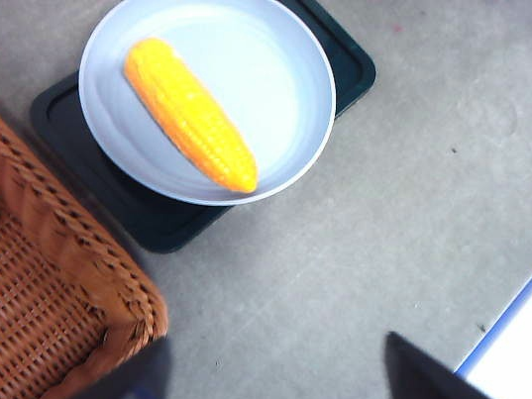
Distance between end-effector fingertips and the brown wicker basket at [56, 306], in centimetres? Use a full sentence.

The brown wicker basket at [56, 306] lies roughly 25.2 centimetres from the fingertips.

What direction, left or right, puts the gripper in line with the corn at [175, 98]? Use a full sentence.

Measured against the claw, the corn at [175, 98] lies left.

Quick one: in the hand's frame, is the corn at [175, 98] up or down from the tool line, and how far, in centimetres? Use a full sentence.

The up/down move of the end effector in its own frame that lines it up with the corn at [175, 98] is 5.1 centimetres up.

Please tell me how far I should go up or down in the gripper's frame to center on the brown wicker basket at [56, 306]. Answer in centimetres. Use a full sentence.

The up/down offset of the brown wicker basket at [56, 306] from the tool axis, in the end effector's frame, is 8.6 centimetres down.

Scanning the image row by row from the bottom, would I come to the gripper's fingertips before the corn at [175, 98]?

Yes.

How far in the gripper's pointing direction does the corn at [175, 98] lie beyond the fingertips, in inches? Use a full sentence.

Measured along the approach axis, the fingertips are short of the corn at [175, 98] by 9.9 inches.

